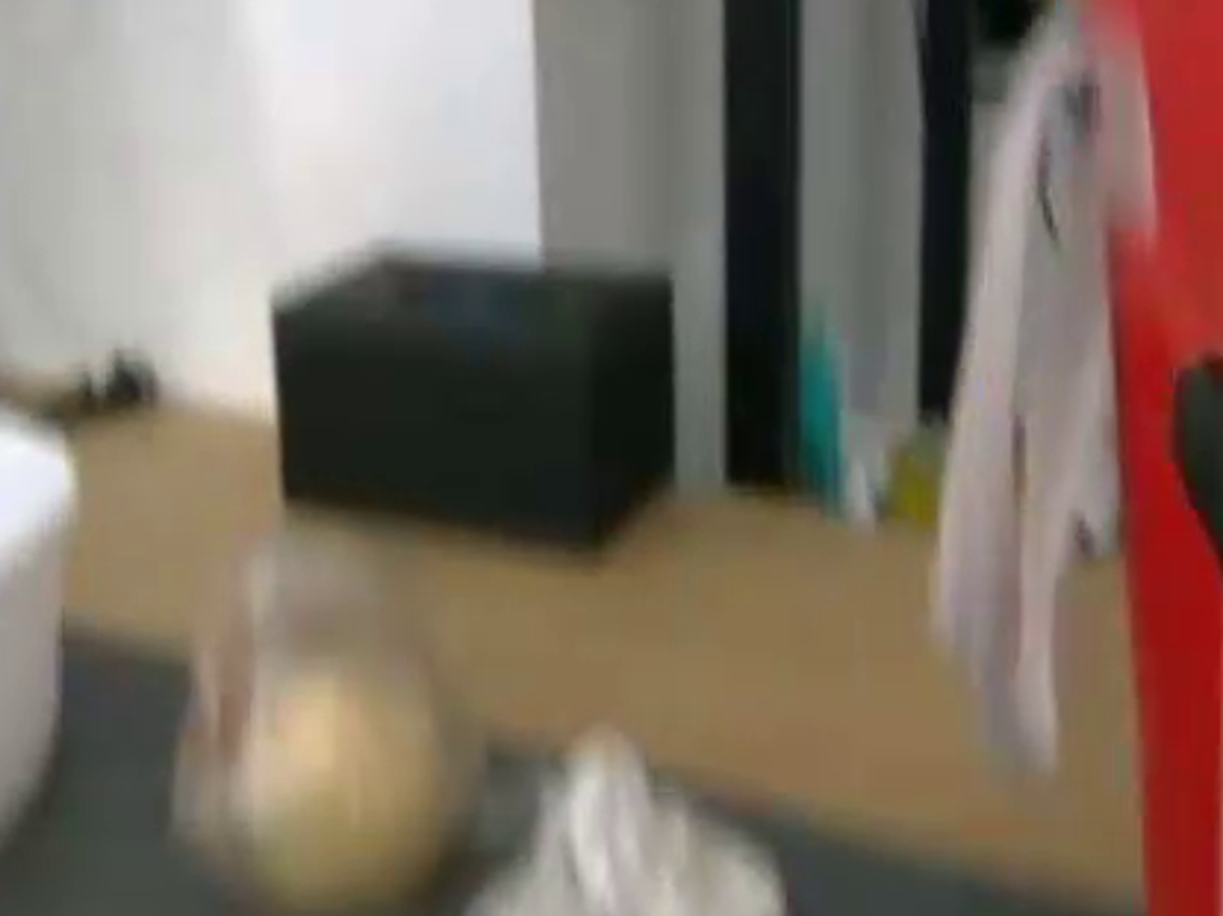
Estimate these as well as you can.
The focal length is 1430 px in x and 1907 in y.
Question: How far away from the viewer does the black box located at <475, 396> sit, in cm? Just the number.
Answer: 77.8

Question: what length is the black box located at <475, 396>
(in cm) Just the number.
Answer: 23.0

